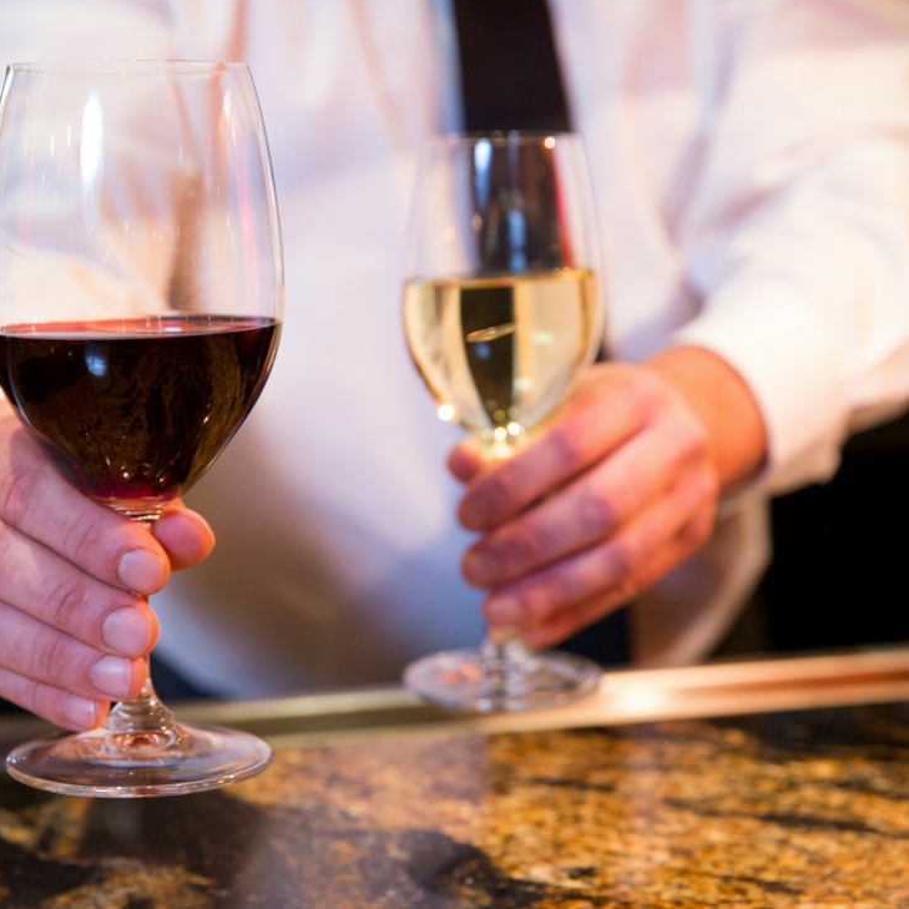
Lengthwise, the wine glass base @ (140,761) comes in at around 0.07 meters.
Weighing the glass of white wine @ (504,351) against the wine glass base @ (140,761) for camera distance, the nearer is the wine glass base.
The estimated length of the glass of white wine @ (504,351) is 0.21 meters.
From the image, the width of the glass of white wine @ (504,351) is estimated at 0.07 meters.
